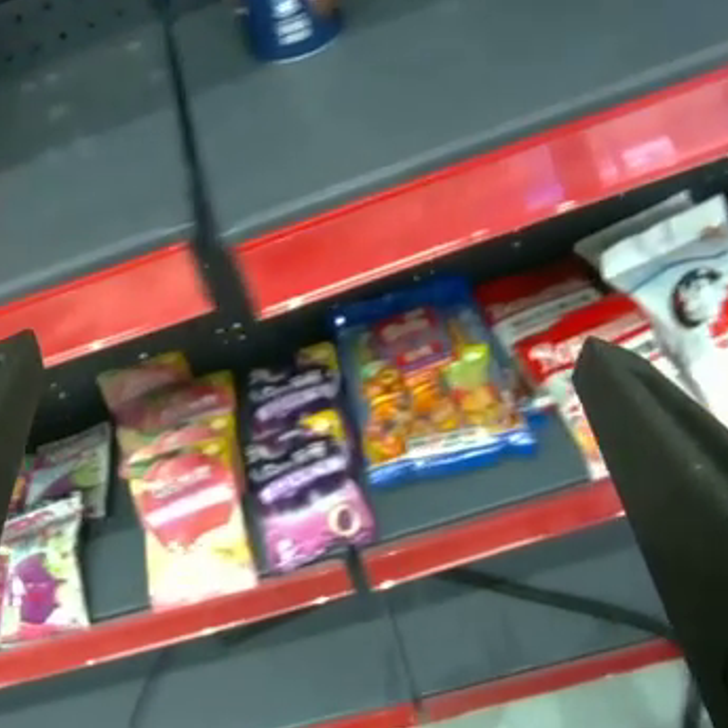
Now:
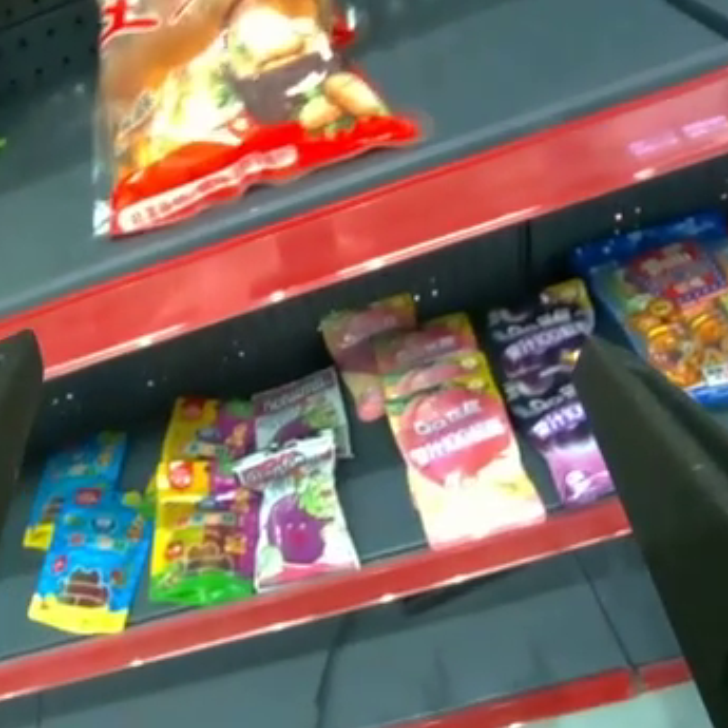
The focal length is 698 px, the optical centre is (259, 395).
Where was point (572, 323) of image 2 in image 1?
[319, 386]
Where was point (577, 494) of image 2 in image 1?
[283, 562]
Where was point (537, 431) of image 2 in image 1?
[264, 496]
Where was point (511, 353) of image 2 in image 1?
[261, 414]
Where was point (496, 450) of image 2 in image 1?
[218, 516]
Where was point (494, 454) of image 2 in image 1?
[216, 520]
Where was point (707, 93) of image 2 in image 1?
[153, 269]
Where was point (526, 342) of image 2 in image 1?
[274, 404]
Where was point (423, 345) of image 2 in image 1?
[187, 402]
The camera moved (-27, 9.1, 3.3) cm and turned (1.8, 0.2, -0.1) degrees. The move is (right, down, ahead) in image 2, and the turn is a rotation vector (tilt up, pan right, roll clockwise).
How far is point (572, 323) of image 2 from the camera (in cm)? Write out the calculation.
Match in image 1: (319, 386)
Lens distortion: small
Corrected for the turn = (319, 386) rotated by (-1.8, -0.2, 0.1) degrees = (317, 408)
Parallax in x = 317 - 572 = -255 px
Pixels from centre = 317 - 259 = 58 px
Depth = (focal length * move right - pixels from centre * move ahead) / parallax = (698 * (-27) - 58 * 3.3) / (-255) = (-18846 - 191.4) / (-255) = -19037.4 / (-255) = 74.7 cm
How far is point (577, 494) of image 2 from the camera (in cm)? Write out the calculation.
Match in image 1: (283, 562)
Lens distortion: small
Corrected for the turn = (283, 562) rotated by (-1.8, -0.2, 0.1) degrees = (280, 585)
Parallax in x = 280 - 577 = -297 px
Pixels from centre = 280 - 259 = 21 px
Depth = (focal length * move right - pixels from centre * move ahead) / parallax = (698 * (-27) - 21 * 3.3) / (-297) = (-18846 - 69.3) / (-297) = -18915.3 / (-297) = 63.7 cm
